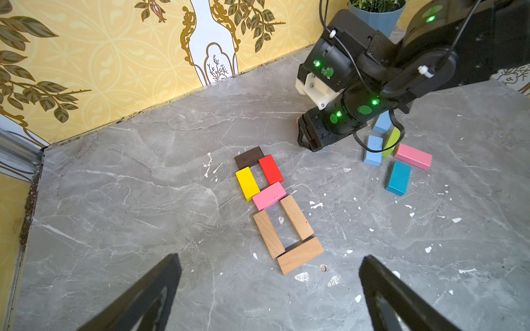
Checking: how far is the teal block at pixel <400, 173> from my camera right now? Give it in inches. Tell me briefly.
It's 14 inches away.
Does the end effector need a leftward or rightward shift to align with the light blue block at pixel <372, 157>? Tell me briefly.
right
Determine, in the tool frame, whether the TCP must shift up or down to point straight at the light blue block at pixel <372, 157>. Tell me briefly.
You'd move down.
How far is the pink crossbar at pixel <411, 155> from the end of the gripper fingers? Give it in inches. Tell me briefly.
About 16 inches.
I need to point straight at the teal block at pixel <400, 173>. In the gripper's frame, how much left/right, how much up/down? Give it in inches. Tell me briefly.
It's 10 inches to the right and 4 inches down.
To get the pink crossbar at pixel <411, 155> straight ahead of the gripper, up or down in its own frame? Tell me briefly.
It's down in the gripper's frame.
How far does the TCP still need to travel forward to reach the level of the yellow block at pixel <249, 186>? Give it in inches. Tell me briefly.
9 inches more.
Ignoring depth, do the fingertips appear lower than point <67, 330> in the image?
No.
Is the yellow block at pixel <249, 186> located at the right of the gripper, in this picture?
no
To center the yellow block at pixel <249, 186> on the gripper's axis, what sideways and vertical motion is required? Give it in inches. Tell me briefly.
You'd move 1 inch to the left and 5 inches down.
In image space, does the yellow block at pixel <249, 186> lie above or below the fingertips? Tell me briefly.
The yellow block at pixel <249, 186> appears above the fingertips in the shot.
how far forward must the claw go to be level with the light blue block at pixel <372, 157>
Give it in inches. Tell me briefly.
About 11 inches.
